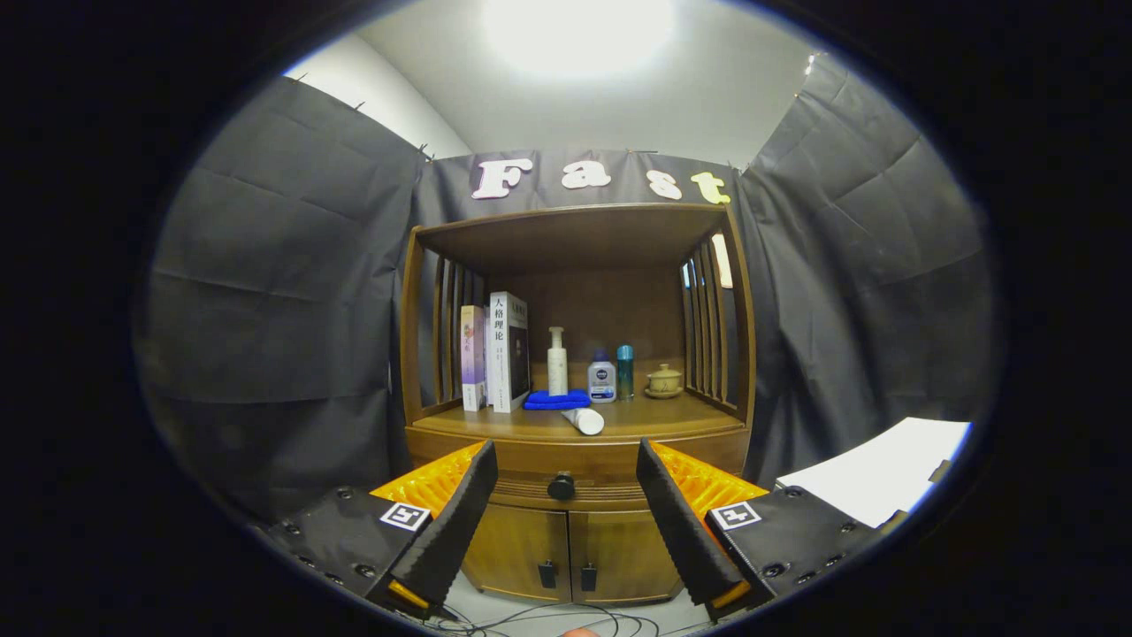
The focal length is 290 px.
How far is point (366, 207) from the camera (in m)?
0.844
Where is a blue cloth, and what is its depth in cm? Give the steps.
Location: (540, 401)
Edge pixels: (526, 401), (590, 399)
Size in pixels = √((590 − 526)² + (401 − 399)²) = 64 px
True size ≈ 13.0 cm
Depth = focal length × true size ÷ size in pixels = 290 × 13.0 ÷ 64 = 58.9 cm
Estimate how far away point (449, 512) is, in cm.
7.2
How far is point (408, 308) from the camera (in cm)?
42.5
